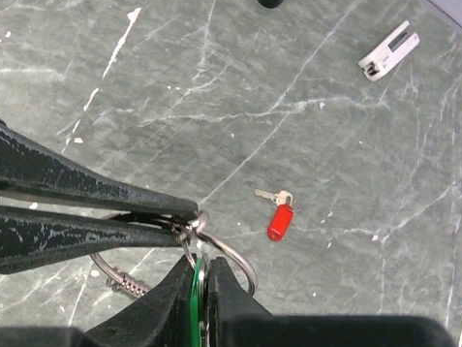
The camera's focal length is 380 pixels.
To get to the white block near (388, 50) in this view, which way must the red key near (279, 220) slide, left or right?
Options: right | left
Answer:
right
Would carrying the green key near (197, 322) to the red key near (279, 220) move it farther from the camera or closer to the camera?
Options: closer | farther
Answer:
farther
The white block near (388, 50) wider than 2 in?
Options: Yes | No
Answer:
No
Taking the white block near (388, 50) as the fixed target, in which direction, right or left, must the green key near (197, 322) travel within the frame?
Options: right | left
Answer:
right
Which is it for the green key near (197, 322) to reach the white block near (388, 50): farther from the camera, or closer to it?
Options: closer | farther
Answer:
farther
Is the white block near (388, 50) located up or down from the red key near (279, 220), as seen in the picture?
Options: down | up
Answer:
up
